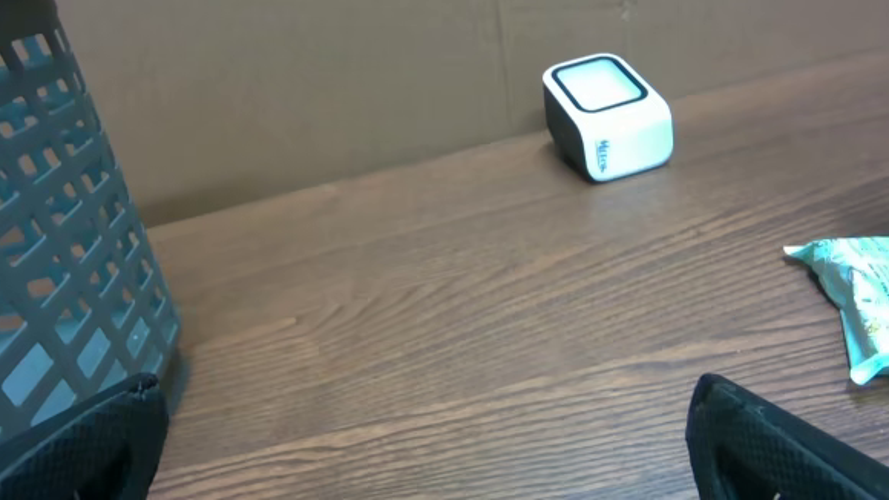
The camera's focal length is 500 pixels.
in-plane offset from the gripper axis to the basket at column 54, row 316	Left 16.7 centimeters / down 6.5 centimeters.
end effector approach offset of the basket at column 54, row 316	11.4 centimeters.
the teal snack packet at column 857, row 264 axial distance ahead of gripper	17.9 centimeters.
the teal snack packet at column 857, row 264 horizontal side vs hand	Right.
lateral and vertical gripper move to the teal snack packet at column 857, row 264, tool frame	Right 25.7 centimeters / down 7.5 centimeters.
